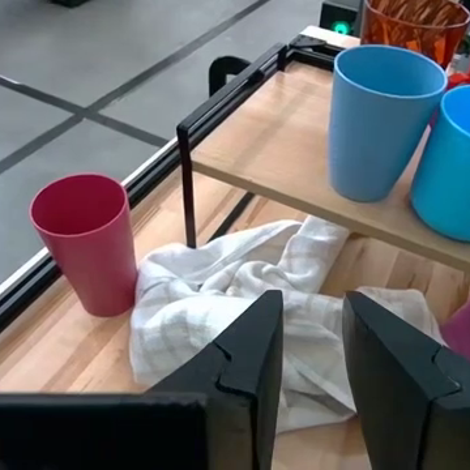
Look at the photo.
Would the tool's pointing direction hit within 2 in of the blue mug @ (389, 80)? -> no
sideways move needed to align with the white cloth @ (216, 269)? (Unit: inches) No need to be exact. -> 3 left
Going 5 in along the direction the fingers point: short of the white cloth still? -> yes
Tell me whether the jaws would still fall short of the blue mug @ (389, 80) once pushed 25 in along their axis. -> no
